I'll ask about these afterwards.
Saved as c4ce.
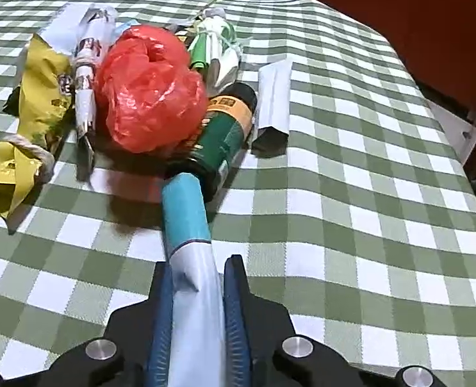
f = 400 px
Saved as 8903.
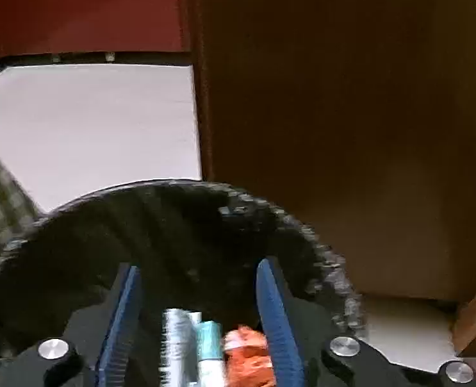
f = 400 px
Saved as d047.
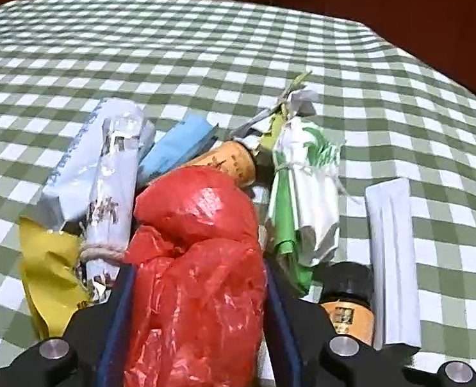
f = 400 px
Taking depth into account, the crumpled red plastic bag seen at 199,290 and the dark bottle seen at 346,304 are 5.7 cm apart.
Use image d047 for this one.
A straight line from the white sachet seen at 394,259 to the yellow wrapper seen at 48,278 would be 13.2 cm long.
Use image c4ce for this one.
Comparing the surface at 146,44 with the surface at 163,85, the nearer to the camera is the surface at 163,85.
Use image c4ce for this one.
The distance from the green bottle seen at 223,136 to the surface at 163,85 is 3.4 cm.
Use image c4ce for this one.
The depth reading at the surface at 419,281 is 14.5 cm.
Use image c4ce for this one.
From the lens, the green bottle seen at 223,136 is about 16.1 cm away.
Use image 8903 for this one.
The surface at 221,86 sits 50.4 cm from the camera.
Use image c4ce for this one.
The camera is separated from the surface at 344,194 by 17.3 cm.
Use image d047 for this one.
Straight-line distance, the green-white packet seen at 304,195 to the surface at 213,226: 5.0 cm.
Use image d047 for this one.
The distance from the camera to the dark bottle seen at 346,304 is 12.8 cm.
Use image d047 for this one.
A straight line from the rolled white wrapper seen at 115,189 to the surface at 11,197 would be 8.0 cm long.
